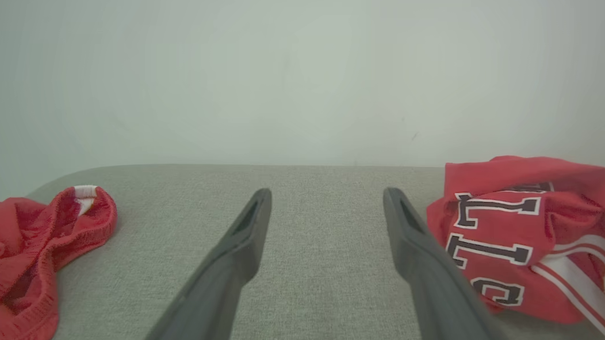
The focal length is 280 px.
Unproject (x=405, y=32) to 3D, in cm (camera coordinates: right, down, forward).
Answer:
(18.9, -25.2, 51.0)

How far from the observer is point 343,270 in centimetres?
23.7

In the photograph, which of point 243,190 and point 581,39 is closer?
point 243,190

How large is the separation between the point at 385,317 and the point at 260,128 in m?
0.452

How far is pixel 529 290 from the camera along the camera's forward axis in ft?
0.547

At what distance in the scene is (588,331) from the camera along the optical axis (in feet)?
0.586

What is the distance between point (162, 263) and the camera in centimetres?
25.2

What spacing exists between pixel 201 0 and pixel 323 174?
14.29 inches

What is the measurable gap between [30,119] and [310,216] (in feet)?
2.014

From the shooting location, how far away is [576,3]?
19.02 inches

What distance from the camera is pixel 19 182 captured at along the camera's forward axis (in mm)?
618

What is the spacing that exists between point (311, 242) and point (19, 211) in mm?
279

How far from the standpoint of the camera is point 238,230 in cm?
9.0

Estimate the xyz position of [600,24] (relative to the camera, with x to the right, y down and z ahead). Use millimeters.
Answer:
(589, -293, 495)

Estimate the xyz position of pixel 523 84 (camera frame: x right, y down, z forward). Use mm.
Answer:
(460, -179, 545)

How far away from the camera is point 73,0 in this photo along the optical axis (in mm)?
491

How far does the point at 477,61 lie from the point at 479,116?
0.371 feet

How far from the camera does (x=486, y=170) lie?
0.213 m

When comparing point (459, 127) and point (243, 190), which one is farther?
point (459, 127)

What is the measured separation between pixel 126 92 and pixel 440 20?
0.593 m

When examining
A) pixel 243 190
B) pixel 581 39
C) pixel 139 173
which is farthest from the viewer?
pixel 581 39

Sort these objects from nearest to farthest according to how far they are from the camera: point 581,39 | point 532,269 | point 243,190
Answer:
point 532,269
point 243,190
point 581,39

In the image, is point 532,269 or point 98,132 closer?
point 532,269
